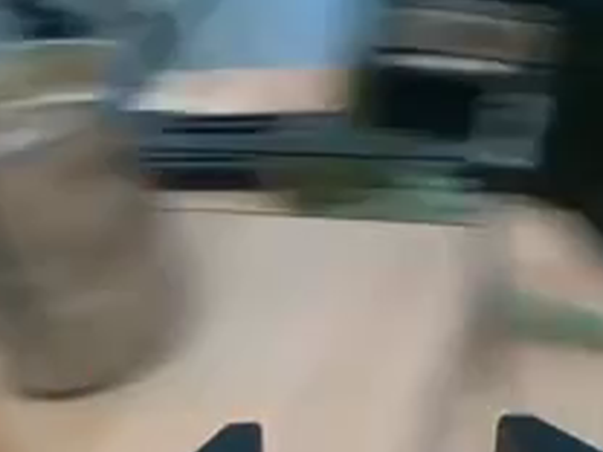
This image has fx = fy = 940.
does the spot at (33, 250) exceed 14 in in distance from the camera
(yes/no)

No.

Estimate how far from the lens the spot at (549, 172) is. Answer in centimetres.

Around 18.2 cm.

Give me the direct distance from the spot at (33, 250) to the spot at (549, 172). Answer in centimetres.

Around 15.9 cm.

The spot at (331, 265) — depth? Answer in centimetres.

Around 33.0 cm.

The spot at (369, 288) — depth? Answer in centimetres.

Around 31.5 cm.

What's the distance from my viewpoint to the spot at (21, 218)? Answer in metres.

Around 0.270 m.

